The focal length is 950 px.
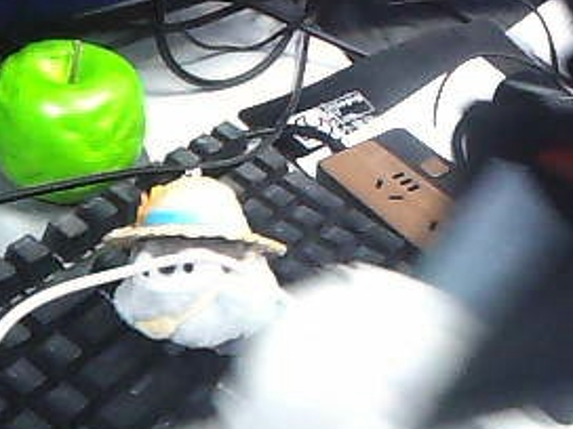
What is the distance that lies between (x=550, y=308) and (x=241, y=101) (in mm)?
450

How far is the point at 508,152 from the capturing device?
9.74 inches

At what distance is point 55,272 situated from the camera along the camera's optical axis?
16.46 inches

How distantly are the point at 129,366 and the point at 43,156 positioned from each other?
13.0 centimetres

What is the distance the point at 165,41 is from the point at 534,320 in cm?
47.4

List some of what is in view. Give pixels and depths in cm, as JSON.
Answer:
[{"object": "green apple", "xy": [64, 114], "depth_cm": 45.5}]

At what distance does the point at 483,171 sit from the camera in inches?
9.84

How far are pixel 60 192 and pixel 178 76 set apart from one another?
0.171 metres

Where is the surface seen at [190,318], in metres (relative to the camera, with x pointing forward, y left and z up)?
(0.376, 0.038, -0.041)

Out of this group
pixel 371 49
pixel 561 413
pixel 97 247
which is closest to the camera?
pixel 97 247

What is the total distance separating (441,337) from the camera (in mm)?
210

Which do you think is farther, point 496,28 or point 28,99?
point 496,28

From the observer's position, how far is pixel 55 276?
41.7 cm

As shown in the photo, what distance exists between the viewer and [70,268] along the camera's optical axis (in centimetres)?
41.9

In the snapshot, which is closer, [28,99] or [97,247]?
[97,247]

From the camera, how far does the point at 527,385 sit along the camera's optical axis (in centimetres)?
20.5

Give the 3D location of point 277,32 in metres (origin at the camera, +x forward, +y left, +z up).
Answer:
(0.708, 0.007, 0.135)

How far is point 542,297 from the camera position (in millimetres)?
206
